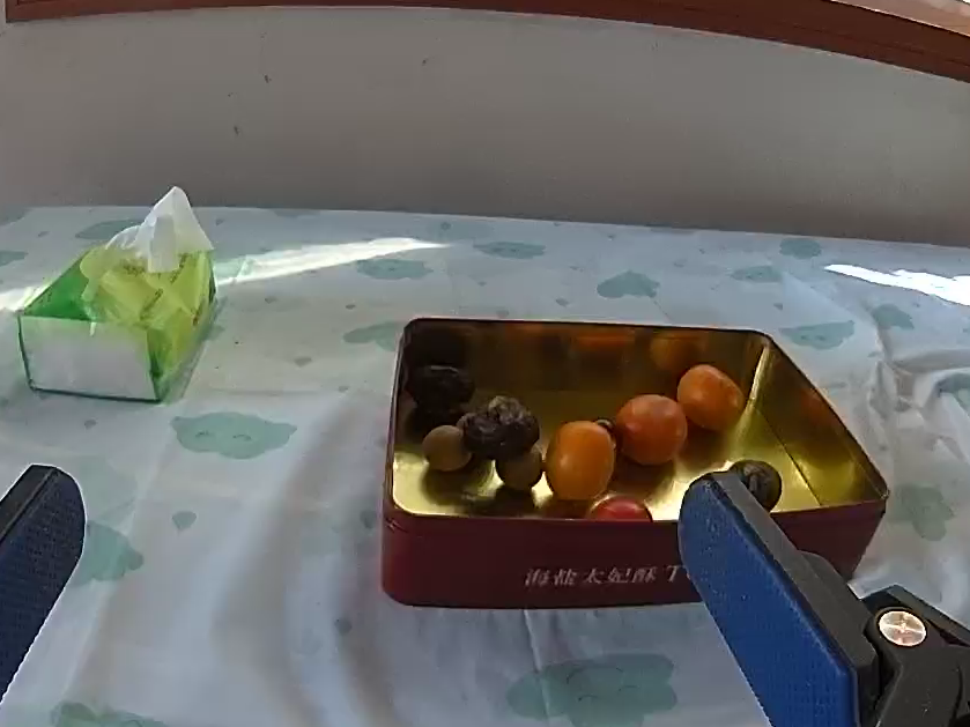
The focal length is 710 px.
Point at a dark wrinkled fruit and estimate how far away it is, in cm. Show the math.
Position in the image: (501, 429)
Opposite edges: (469, 445), (532, 414)
Apparent span = √((532 - 469)² + (445 - 414)²) = 70 px
True span ≈ 3.5 cm
Depth = focal length · true span / apparent span = 710 · 3.5 / 70 = 35.5 cm
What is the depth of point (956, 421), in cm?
37.5
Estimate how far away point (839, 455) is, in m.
0.307
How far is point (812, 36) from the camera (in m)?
0.737
